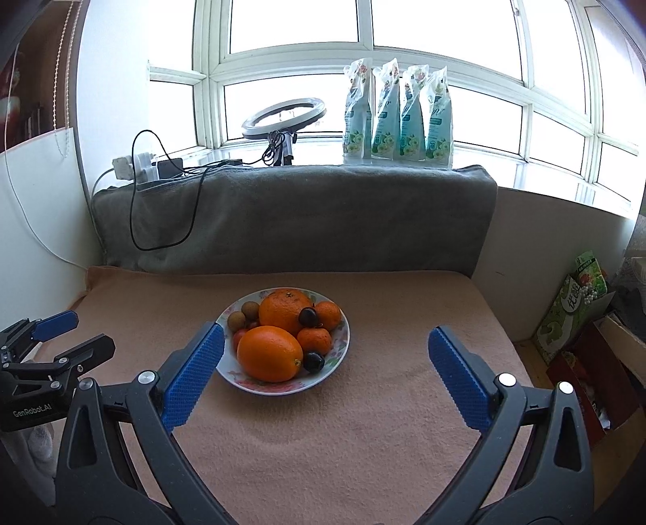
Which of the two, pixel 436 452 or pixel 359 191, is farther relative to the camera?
pixel 359 191

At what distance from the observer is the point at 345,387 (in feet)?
0.85

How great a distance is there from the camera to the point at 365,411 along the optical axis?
0.23 metres

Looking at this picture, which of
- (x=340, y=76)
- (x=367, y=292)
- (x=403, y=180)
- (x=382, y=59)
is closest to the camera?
(x=403, y=180)

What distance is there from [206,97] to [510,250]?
50.08 inches

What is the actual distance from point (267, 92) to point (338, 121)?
14.44 inches

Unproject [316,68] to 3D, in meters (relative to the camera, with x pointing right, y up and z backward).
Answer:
(-0.036, 0.811, -0.857)

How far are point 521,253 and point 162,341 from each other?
68.8cm

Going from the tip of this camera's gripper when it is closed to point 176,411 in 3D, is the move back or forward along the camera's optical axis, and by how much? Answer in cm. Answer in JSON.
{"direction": "back", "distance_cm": 6.7}

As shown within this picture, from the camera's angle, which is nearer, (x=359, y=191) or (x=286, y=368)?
(x=286, y=368)

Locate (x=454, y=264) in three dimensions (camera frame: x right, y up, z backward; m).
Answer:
(0.241, -0.017, -0.419)

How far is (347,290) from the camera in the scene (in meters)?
0.40

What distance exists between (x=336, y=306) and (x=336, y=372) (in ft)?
0.28

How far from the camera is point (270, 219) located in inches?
14.75

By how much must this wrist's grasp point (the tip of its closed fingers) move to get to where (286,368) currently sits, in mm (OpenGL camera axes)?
(-41, -82, -109)

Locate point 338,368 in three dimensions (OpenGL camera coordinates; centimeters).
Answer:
(1.7, -13.9, -28.3)

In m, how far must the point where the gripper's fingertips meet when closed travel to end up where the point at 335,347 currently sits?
0.18

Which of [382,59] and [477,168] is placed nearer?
[477,168]

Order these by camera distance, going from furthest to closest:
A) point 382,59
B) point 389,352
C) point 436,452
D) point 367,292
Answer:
point 382,59
point 367,292
point 389,352
point 436,452

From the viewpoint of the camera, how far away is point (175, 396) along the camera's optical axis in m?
0.06

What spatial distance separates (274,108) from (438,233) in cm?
65.4

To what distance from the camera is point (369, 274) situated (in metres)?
0.43

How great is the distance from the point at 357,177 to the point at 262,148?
836mm

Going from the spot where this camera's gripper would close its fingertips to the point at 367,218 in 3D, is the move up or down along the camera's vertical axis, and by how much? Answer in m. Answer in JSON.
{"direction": "up", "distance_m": 0.093}

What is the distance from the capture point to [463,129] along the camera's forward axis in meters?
0.98

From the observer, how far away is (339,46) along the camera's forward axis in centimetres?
79.2

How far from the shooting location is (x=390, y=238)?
398 mm
